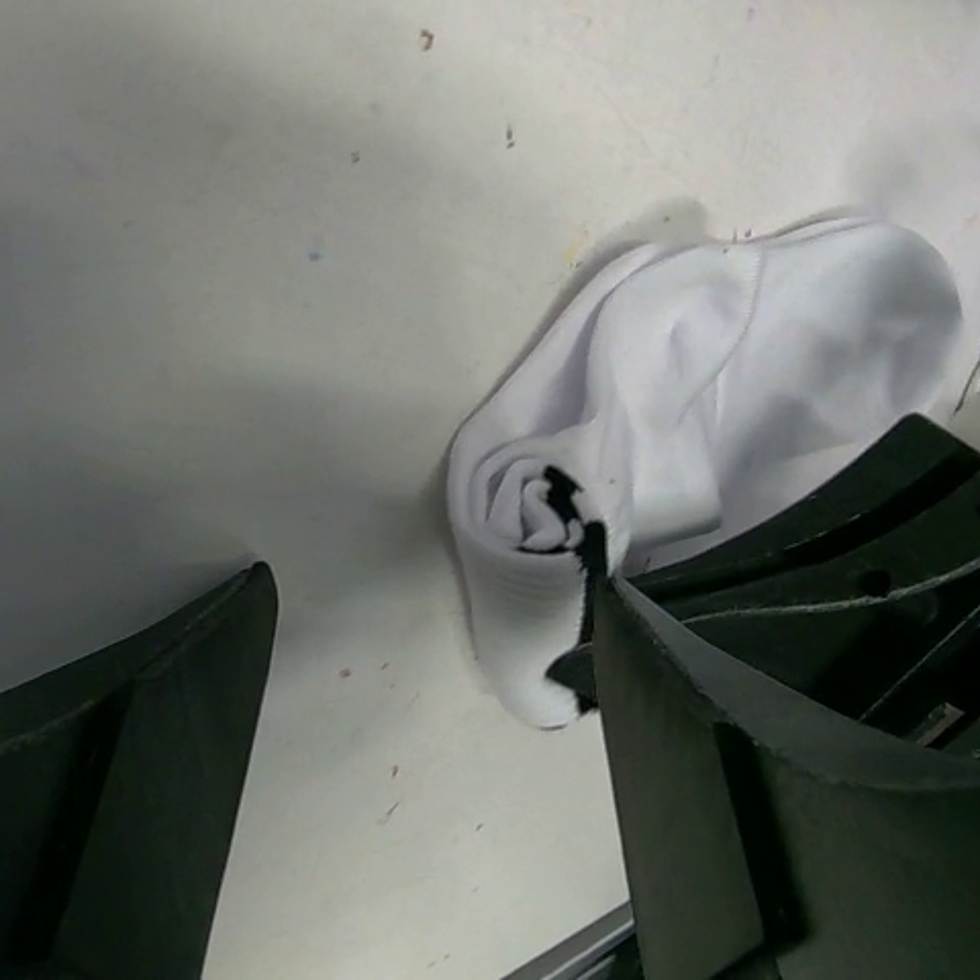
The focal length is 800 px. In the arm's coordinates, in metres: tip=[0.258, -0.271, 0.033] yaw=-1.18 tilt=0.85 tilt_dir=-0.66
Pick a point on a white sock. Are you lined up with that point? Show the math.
White sock: at (721, 397)
Spot straight below the gripper: (352, 540)
Gap right in the picture ≈ 0.132 m
Gap up in the picture ≈ -0.002 m
Picture right, in the arm's axes = (cos(yaw), sin(yaw)) = (cos(-1.18), sin(-1.18)) = (0.381, -0.925)
Picture up, in the arm's axes = (-sin(yaw), cos(yaw)) = (0.925, 0.381)
Move = gap right · picture right + gap up · picture up = 0.132 · (0.381, -0.925) + (-0.002) · (0.925, 0.381) = (0.048, -0.123) m
Goal = tip + move = (0.258, -0.271) + (0.048, -0.123) = (0.306, -0.394) m
Length of the move = √(0.048² + (-0.123)²) = 0.132 m
Lined up (within 0.02 m)? 0.132 ≥ 0.02, so no
